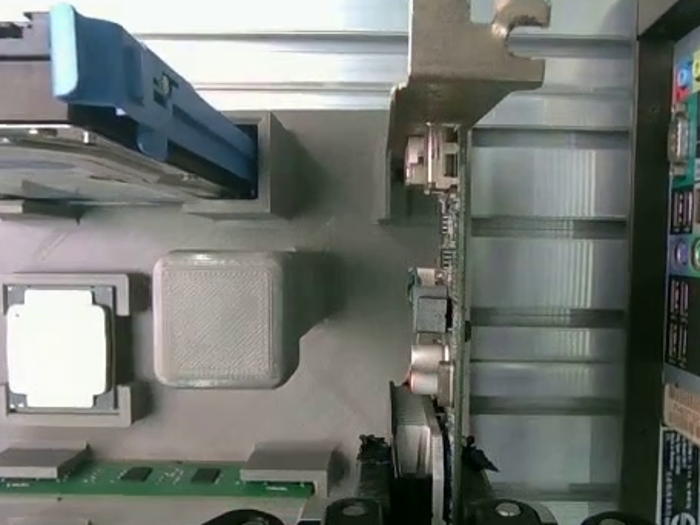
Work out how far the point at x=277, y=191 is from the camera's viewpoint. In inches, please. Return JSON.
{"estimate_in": 9.3}
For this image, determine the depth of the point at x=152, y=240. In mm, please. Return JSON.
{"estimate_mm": 270}
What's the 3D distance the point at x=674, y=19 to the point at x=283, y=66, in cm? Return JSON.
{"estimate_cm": 16.0}
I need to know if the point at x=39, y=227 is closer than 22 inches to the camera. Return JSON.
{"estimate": true}
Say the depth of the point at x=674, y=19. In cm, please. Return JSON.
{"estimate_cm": 22.1}
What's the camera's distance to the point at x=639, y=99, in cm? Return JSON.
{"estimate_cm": 24.2}
